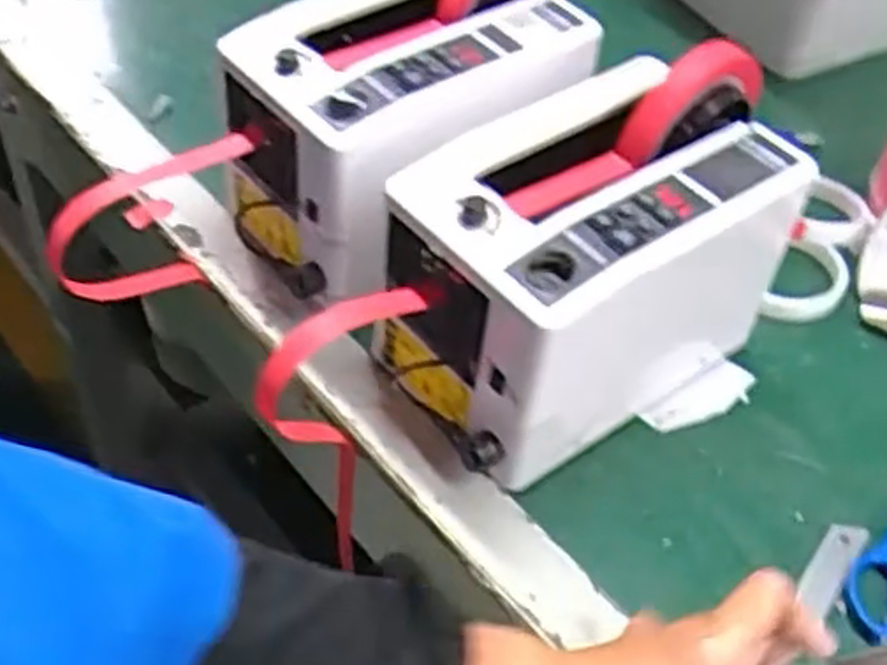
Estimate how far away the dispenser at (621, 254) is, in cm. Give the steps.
Endpoints: (392, 378), (772, 130)
Real size: about 26.8 cm
Size in the image = sqrt((772 - 392)^2 + (378 - 130)^2) = 454 px
Focal length: about 1050 px
Distance = focal length * real size / size in the image = 1050 * 26.8 / 454 = 62.0 cm
